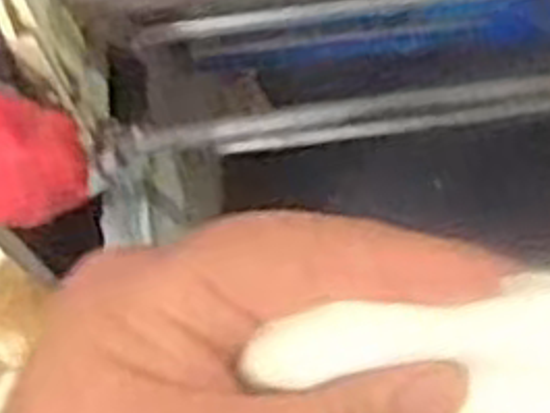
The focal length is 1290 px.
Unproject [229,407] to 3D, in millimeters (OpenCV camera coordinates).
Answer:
(-9, 40, 256)

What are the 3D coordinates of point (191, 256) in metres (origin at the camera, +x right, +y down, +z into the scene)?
(-0.016, 0.010, 0.260)

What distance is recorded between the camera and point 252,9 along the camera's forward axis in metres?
0.414

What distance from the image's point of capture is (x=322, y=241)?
10.45 inches

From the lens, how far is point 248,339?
27.1 centimetres

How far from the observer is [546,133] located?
666 millimetres

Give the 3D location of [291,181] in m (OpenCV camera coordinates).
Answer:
(0.009, -0.013, 0.662)

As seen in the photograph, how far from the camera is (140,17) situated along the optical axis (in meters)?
0.409

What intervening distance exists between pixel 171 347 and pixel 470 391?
67 millimetres

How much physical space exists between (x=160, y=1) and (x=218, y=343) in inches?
6.56

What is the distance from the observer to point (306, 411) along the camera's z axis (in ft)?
0.854

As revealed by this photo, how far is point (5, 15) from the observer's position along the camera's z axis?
1.111ft

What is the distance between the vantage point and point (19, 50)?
0.344 metres

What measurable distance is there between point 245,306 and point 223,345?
12 millimetres

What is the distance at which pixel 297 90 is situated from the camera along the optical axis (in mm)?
700
